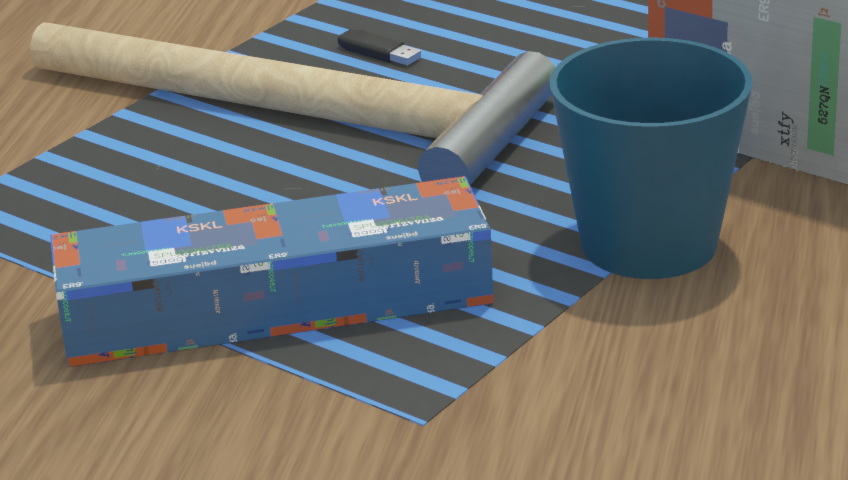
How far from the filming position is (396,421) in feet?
2.703

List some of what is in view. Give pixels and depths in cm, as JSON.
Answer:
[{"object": "USB stick", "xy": [378, 47], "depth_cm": 110.7}, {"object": "box", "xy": [271, 270], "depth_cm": 86.4}]

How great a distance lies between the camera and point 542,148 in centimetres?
101.5

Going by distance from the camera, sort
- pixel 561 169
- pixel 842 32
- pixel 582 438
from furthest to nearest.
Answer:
pixel 561 169, pixel 842 32, pixel 582 438

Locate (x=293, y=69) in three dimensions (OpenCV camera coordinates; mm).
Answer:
(-66, -86, 1047)

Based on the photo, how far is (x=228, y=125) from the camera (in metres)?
1.053

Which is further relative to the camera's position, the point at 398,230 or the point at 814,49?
the point at 814,49

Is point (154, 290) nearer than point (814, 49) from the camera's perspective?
Yes

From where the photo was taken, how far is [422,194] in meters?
0.903

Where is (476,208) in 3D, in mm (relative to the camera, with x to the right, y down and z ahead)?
(22, -13, 890)

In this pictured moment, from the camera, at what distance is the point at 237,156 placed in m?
1.023

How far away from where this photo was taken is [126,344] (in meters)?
0.867

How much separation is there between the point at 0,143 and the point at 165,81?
90 mm

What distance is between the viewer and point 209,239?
2.880ft

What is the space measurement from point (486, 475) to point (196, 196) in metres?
0.263

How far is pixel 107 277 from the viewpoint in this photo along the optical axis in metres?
0.855

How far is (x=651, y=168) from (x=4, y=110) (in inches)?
15.01

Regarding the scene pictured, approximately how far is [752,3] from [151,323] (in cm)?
31.5
